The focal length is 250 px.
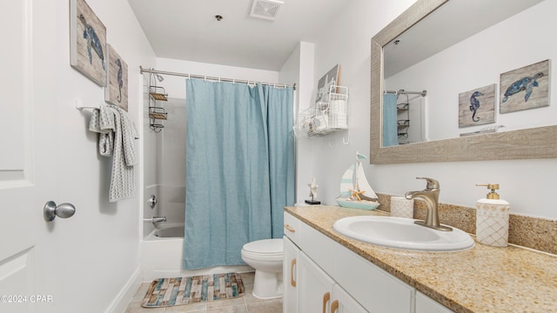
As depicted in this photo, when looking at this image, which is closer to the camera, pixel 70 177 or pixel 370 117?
pixel 70 177

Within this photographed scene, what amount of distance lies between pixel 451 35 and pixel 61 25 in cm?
168

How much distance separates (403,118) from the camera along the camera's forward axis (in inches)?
50.4

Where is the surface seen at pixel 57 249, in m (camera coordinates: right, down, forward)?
(-0.89, 0.37, 0.98)

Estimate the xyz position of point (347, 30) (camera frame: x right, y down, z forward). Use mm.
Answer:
(517, -940, 1833)

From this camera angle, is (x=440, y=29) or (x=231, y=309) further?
(x=231, y=309)

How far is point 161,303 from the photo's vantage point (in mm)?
1841

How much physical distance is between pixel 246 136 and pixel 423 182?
5.23ft

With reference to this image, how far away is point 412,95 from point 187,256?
7.14 ft

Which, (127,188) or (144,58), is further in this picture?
(144,58)

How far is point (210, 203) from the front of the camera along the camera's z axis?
2.28 meters

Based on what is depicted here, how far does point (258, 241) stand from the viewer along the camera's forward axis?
2154 millimetres

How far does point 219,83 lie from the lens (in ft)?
7.75

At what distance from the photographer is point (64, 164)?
112cm

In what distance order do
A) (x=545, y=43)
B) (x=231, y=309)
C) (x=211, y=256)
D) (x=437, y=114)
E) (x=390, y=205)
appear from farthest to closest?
(x=211, y=256) > (x=231, y=309) > (x=390, y=205) > (x=437, y=114) > (x=545, y=43)

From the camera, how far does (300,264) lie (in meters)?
1.27

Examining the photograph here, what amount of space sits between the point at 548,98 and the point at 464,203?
440mm

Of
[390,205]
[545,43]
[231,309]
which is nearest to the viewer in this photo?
[545,43]

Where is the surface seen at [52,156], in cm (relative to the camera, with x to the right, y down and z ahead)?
(-84, 0, 91)

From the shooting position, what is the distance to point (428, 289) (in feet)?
1.69

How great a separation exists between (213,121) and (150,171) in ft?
3.13

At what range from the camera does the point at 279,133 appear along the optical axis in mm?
2463

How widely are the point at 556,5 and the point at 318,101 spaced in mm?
1571
